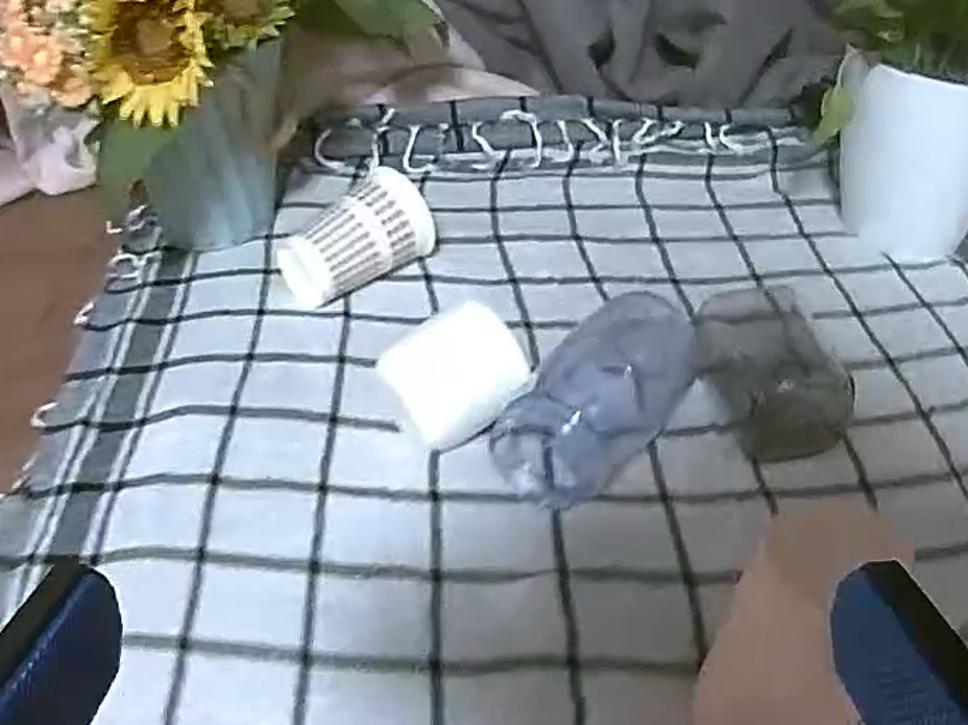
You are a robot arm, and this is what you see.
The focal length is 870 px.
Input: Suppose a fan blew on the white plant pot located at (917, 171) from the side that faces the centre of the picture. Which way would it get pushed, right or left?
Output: Right.
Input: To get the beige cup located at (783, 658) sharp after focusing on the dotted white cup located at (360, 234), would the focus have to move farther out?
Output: No.
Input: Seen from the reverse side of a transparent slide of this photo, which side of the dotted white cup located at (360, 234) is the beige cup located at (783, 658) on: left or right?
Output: Left.
